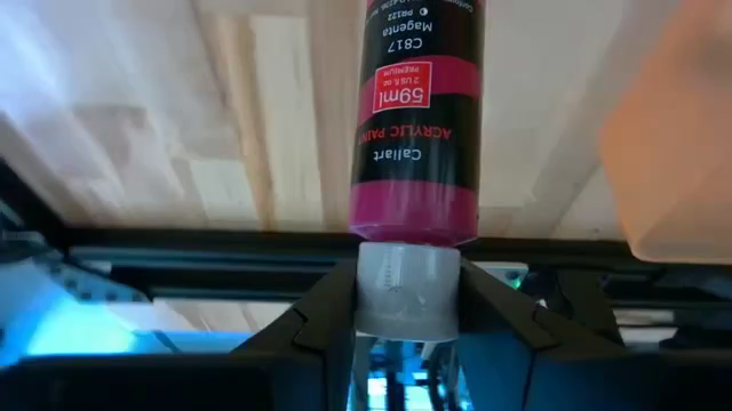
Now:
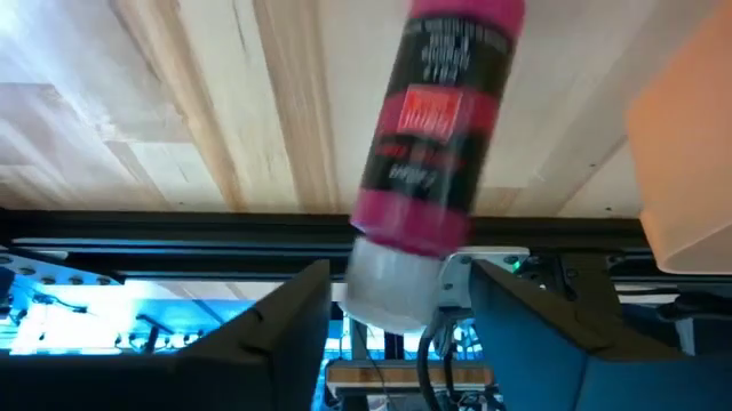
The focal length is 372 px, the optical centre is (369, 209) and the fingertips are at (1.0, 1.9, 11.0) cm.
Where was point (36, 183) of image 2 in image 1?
[101, 198]
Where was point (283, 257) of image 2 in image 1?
[302, 275]
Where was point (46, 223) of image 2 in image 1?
[100, 235]
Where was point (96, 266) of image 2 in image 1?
[133, 281]
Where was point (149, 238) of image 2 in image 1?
[186, 252]
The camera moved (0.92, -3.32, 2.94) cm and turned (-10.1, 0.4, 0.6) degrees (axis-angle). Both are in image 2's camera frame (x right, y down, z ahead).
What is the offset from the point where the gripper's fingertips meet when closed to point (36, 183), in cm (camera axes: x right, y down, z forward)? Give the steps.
In image 1: (101, 198)
Lens distortion: small
With the camera's turn undone = (101, 198) rotated by (10.1, -0.4, -0.6) degrees = (91, 134)
Disparity in x = 91 - 36 = 55 px
Pixels from centre = 91 - 369 = -278 px
Depth = (focal length * move right - pixels from centre * move ahead) / disparity = (372 * 0.92 - (-278) * 2.94) / 55 = (342.24 - (-817.32)) / 55 = 1159.56 / 55 = 21.1 cm
Right of the camera ~ -19.2 cm
Down from the camera ~ -1.5 cm
Offset = (right, down, depth) - fingertips = (-19.2, -1.5, 21.1) - (1.0, 1.9, 11.0) = (-20.2, -3.4, 10.1) cm
Is that point where the fingertips would close? no
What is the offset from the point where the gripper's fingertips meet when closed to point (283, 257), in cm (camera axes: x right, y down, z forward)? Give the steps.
In image 1: (302, 275)
Lens distortion: small
With the camera's turn undone = (302, 275) rotated by (10.1, -0.4, -0.6) degrees = (301, 209)
Disparity in y = 209 - 257 = -48 px
Pixels from centre = 209 - 209 = 0 px
Depth = (focal length * move down - pixels from centre * move ahead) / disparity = (372 * (-3.32) - 0 * 2.94) / (-48) = (-1235.04 - 0) / (-48) = -1235.04 / (-48) = 25.7 cm
Right of the camera = (x - centre x) * depth / focal length = (283 - 369) * 25.7 / 372 = -5.9 cm
Down from the camera = (y - centre y) * depth / focal length = (257 - 209) * 25.7 / 372 = 3.3 cm
Offset = (right, down, depth) - fingertips = (-5.9, 3.3, 25.7) - (1.0, 1.9, 11.0) = (-6.9, 1.4, 14.7) cm
Is that point where the fingertips would close? no
